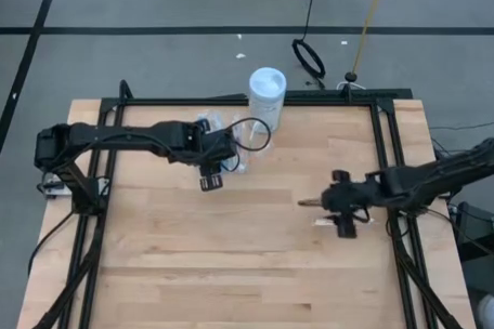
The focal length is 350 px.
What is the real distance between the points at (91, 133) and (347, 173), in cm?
64.0
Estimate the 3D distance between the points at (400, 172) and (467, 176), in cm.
17.7
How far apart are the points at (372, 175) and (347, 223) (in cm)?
14.9
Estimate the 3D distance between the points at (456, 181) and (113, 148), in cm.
78.1
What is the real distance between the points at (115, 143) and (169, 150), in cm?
10.6
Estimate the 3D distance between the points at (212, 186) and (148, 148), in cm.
21.0
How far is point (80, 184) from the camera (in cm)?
83.6
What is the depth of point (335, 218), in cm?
89.1
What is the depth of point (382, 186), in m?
0.78
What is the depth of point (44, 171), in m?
0.69
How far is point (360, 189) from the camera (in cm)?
74.6
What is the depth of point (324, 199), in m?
0.85
